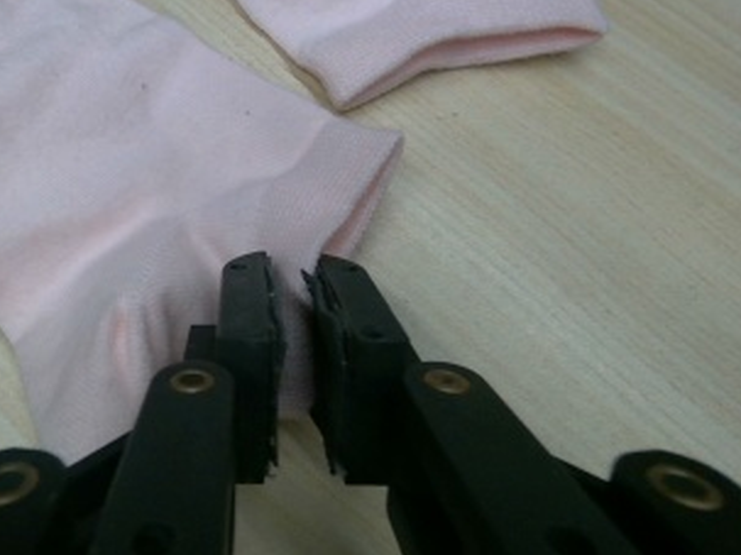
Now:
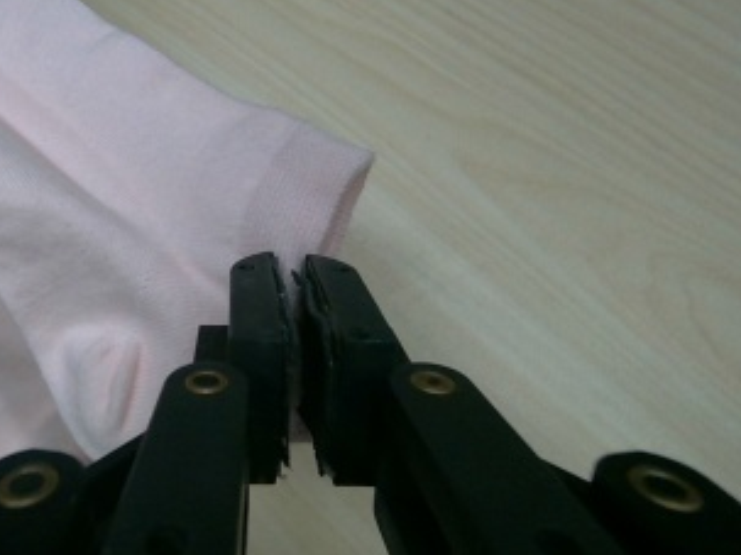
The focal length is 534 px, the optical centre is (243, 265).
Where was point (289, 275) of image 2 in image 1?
moved
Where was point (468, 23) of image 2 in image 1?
out of view
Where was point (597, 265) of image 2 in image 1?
out of view
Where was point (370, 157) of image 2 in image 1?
moved
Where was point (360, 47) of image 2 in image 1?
out of view
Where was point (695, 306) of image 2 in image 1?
out of view
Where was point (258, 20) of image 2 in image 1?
out of view
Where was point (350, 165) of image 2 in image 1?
moved
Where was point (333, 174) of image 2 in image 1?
moved
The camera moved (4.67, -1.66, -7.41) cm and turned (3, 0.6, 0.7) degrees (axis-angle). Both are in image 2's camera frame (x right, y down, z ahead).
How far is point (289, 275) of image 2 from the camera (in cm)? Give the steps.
In image 1: it moved, so can't triangulate
Estimated depth ≈ 9.7 cm
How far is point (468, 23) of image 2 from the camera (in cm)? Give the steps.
In image 1: out of view, so can't triangulate
Estimated depth ≈ 23.2 cm
